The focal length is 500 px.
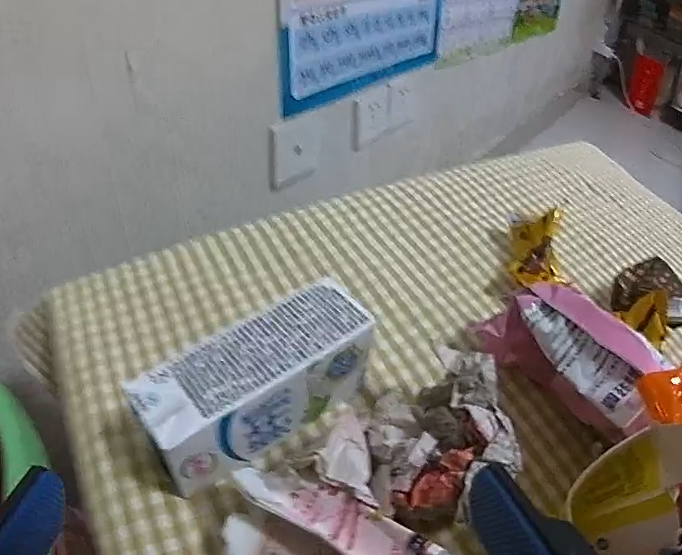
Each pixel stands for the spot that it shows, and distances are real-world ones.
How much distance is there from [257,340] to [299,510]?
75mm

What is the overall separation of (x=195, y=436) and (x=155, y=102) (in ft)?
1.276

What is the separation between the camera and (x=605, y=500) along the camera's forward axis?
6.33 inches

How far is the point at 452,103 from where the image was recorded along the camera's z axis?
979 mm

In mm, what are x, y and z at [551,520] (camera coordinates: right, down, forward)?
(41, 44, 81)

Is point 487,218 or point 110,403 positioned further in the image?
point 487,218

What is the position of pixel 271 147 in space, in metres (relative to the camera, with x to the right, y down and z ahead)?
(-0.086, -0.168, 0.628)

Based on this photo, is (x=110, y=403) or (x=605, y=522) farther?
(x=110, y=403)

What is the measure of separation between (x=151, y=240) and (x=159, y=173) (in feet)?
0.266

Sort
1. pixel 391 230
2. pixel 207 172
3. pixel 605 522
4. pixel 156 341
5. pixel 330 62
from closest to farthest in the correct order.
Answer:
pixel 605 522, pixel 156 341, pixel 391 230, pixel 207 172, pixel 330 62

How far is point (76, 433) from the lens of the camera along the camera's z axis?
0.222 meters

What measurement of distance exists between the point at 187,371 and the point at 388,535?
104mm

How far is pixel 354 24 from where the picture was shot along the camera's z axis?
63.4 centimetres

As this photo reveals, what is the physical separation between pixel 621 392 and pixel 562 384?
39 mm

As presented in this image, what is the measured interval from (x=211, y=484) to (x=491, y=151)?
49.07 inches

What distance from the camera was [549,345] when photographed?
0.228 m

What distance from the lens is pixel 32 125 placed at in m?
0.361

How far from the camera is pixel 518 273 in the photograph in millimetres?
313

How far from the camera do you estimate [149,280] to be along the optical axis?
30.9cm

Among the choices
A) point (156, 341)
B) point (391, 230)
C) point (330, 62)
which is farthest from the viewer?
point (330, 62)

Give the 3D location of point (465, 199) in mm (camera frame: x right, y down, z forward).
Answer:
(102, -65, 400)

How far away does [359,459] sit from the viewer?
0.593 feet

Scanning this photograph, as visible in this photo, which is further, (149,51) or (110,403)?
(149,51)
